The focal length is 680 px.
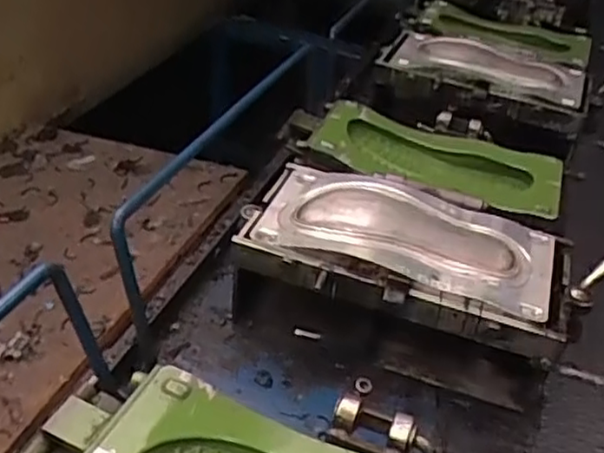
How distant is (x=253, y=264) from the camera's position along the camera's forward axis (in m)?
0.83

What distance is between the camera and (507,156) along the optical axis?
1.07m

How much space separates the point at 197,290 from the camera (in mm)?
973

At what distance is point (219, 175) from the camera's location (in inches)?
47.40

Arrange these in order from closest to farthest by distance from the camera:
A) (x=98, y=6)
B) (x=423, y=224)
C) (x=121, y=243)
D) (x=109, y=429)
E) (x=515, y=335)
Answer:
(x=109, y=429) → (x=121, y=243) → (x=515, y=335) → (x=423, y=224) → (x=98, y=6)

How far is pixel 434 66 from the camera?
131.6 cm

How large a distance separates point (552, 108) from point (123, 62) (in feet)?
3.22

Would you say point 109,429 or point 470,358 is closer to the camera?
point 109,429

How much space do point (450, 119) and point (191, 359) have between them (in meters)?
0.59

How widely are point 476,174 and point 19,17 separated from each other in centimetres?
85.7

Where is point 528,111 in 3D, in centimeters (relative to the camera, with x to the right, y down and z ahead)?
(43.0, -21.9, 128.8)

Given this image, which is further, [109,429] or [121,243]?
[121,243]

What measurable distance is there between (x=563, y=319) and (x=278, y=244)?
349 millimetres

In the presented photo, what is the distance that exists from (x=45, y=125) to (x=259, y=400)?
31.31 inches

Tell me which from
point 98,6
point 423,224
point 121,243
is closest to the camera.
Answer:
point 121,243

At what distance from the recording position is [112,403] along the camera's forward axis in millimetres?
618

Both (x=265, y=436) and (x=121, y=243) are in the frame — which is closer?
(x=265, y=436)

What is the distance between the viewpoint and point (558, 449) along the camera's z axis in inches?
65.40

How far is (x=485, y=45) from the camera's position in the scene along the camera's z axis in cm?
143.0

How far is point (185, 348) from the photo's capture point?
2.881ft

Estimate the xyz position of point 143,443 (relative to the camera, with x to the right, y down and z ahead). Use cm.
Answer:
(-12.9, 17.8, 56.3)

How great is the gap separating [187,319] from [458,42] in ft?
2.84

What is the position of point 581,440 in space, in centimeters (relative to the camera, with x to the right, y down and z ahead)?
(70.3, 53.9, 169.9)
